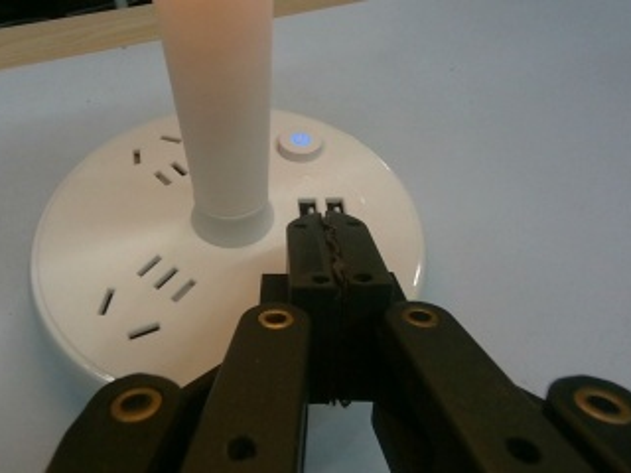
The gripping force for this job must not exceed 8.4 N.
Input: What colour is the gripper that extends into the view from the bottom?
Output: Black
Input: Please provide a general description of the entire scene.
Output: A dark gripper with closed jaws extends over a round, white base with slotted openings, two small ports and a button with a blue light. A pale column rises from the base, which rests on a light bluish-grey surface. A strip of wood-coloured material is visible at the upper left.
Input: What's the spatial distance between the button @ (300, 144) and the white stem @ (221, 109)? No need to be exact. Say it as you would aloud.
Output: six centimetres
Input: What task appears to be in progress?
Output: The gripper appears to be reaching towards a device on the table, possibly to interact with it.
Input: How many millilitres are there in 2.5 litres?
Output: There are 2,500 millilitres in 2.5 litres.
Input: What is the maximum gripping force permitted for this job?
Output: The maximum permitted gripping force is 8.4 N.
